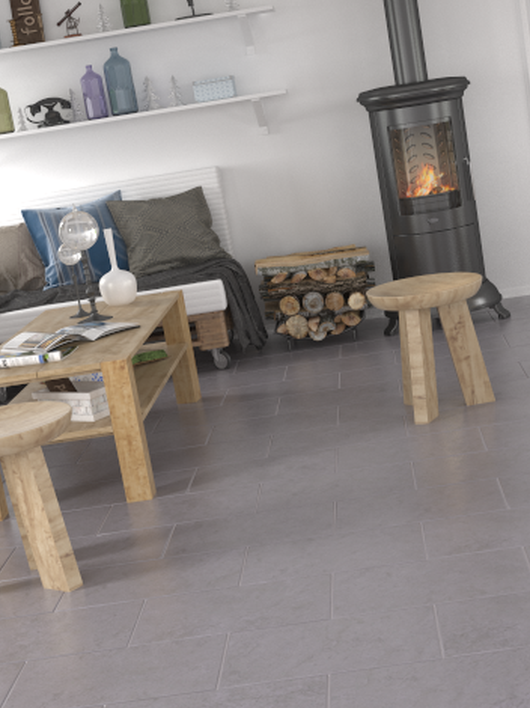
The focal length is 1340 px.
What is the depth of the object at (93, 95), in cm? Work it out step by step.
Endpoints: (88, 65), (99, 119)
Physical size ≈ 27.5 cm
Apparent size = √((99 - 88)² + (119 - 65)²) = 55 px
Distance from the camera = focal length × physical size / apparent size = 1340 × 27.5 / 55 = 670.0 cm
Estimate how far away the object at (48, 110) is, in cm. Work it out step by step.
Endpoints: (25, 115), (72, 108)
Physical size ≈ 23.9 cm
Apparent size = √((72 - 25)² + (115 - 108)²) = 48 px
Distance from the camera = focal length × physical size / apparent size = 1340 × 23.9 / 48 = 667.2 cm
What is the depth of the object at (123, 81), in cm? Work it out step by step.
Endpoints: (112, 47), (125, 114)
Physical size ≈ 34.2 cm
Apparent size = √((125 - 112)² + (114 - 47)²) = 68 px
Distance from the camera = focal length × physical size / apparent size = 1340 × 34.2 / 68 = 673.9 cm
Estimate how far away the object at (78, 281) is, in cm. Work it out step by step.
Endpoints: (62, 240), (87, 321)
Physical size ≈ 34.3 cm
Apparent size = √((87 - 62)² + (321 - 240)²) = 85 px
Distance from the camera = focal length × physical size / apparent size = 1340 × 34.3 / 85 = 540.7 cm
